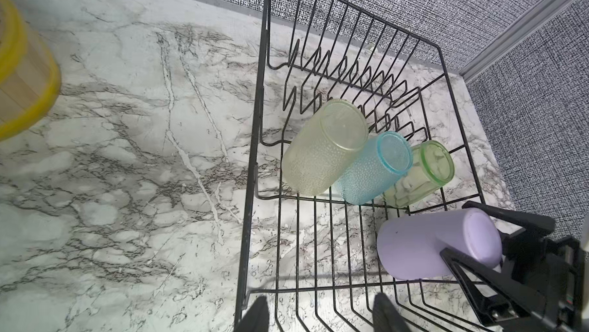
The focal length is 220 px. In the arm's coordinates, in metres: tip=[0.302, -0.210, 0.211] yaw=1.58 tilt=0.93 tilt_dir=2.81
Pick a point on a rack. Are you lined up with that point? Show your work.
Rack: pixel (333, 283)
Spot straight below the gripper: (248, 290)
Error right in the image: about 0.114 m
Error up in the image: about 0.006 m
Image right, in the arm's axes = (cos(yaw), sin(yaw)) = (cos(1.58), sin(1.58)) = (-0.009, 1.000)
Image up, in the arm's axes = (-sin(yaw), cos(yaw)) = (-1.000, -0.009)
Move = error right * image right + error up * image up = 0.114 * (-0.009, 1.000) + 0.006 * (-1.000, -0.009) = (-0.007, 0.114) m
New position = tip + move = (0.302, -0.210) + (-0.007, 0.114) = (0.295, -0.096) m
Distance to move = sqrt((-0.007)^2 + 0.114^2) = 0.114 m
Lined up (within 0.02 m)? 0.114 >= 0.02, so no
